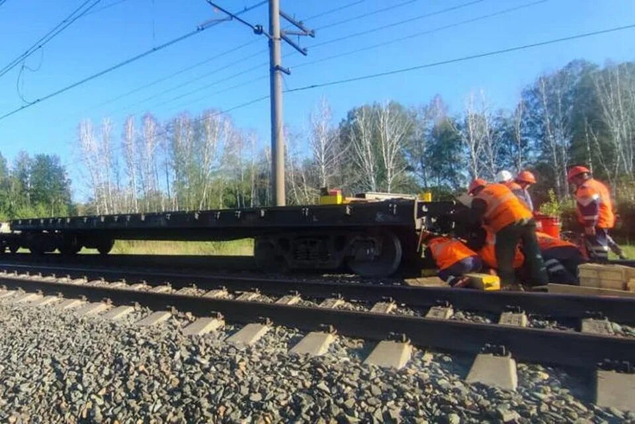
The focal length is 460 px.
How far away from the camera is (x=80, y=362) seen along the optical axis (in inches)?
155

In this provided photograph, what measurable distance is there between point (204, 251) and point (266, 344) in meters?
12.5

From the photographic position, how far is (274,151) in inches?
509

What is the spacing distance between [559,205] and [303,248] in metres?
17.3

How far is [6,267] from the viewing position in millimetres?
11039

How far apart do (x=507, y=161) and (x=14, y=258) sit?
4244 cm

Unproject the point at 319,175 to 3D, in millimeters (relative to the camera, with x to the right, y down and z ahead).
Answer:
(235, -3652, 46156)

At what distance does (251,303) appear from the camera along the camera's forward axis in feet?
16.7

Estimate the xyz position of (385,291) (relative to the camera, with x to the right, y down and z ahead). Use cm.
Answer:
(85, 99, 566)

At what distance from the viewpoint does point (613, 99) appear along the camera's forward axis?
123 feet

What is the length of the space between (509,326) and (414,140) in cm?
5001

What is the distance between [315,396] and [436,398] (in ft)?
2.53

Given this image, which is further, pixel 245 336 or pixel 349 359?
pixel 245 336

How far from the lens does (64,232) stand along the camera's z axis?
1298 centimetres

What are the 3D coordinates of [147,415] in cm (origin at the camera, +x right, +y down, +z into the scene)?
(-112, 134, 301)

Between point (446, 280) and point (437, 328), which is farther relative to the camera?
point (446, 280)

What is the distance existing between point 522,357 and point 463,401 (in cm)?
115

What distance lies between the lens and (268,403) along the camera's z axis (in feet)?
9.70

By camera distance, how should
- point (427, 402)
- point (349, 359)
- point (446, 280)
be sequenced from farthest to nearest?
point (446, 280), point (349, 359), point (427, 402)

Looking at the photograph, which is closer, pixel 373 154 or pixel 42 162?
pixel 373 154

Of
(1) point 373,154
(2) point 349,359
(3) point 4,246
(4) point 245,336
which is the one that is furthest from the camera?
(1) point 373,154

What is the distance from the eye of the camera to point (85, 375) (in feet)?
11.9

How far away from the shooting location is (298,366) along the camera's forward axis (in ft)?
11.4
